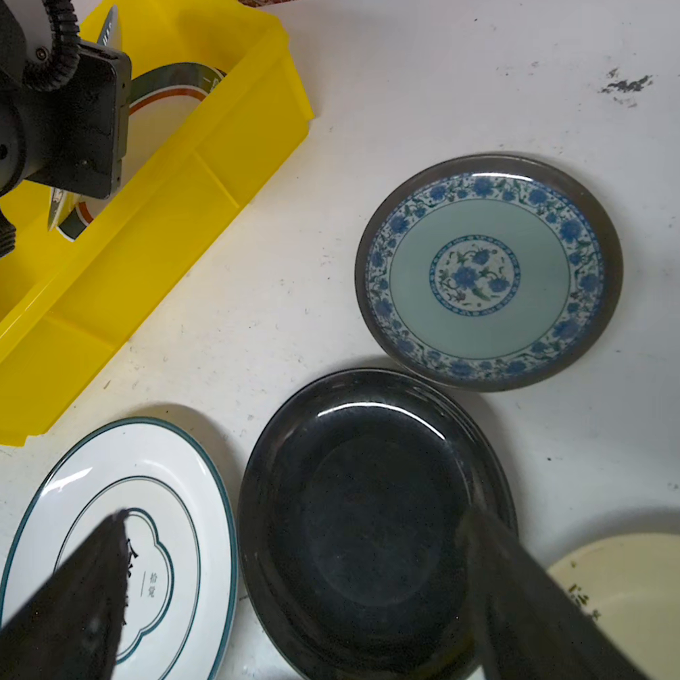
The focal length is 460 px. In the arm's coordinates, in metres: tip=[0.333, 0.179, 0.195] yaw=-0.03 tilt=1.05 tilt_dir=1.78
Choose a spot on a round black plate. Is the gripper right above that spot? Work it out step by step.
Round black plate: at (353, 508)
Where the gripper would land: (430, 557)
Offset right in the picture ~ -0.041 m
Offset up in the picture ~ 0.023 m
Picture right, in the arm's axes = (cos(yaw), sin(yaw)) = (cos(-0.03), sin(-0.03)) = (1.000, -0.030)
Picture up, in the arm's axes = (-sin(yaw), cos(yaw)) = (0.030, 1.000)
Move = offset right * picture right + offset up * picture up = -0.041 * (1.000, -0.030) + 0.023 * (0.030, 1.000) = (-0.040, 0.024) m
Target = tip + move = (0.333, 0.179) + (-0.040, 0.024) = (0.293, 0.203) m
Distance to move = sqrt((-0.040)**2 + 0.024**2) = 0.047 m
Lined up (within 0.02 m)? 0.047 >= 0.02, so no
